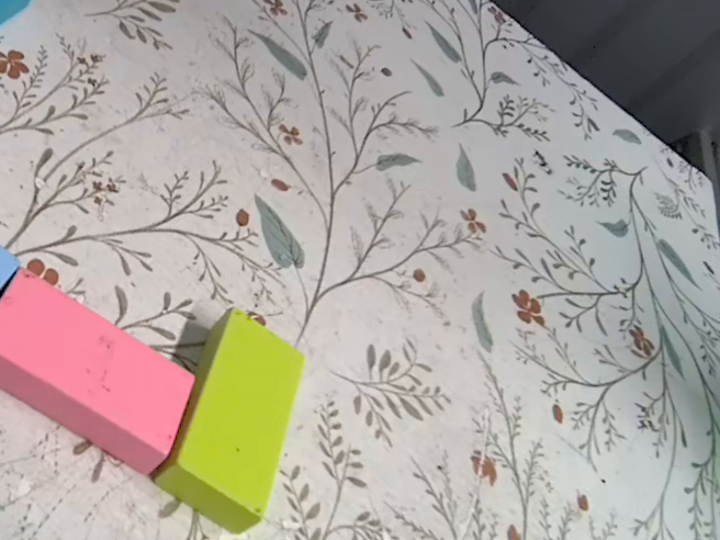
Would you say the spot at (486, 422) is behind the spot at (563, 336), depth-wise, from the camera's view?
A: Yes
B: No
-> B
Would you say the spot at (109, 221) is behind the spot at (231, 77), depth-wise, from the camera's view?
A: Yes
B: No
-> B
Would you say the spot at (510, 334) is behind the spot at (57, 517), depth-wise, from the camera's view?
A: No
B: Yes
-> B
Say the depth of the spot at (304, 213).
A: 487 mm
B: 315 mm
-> B
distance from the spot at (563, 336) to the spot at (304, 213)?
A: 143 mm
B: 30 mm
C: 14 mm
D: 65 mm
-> A
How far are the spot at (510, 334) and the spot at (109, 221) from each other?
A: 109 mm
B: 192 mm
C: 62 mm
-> B
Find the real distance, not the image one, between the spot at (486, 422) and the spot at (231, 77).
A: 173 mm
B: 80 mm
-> A
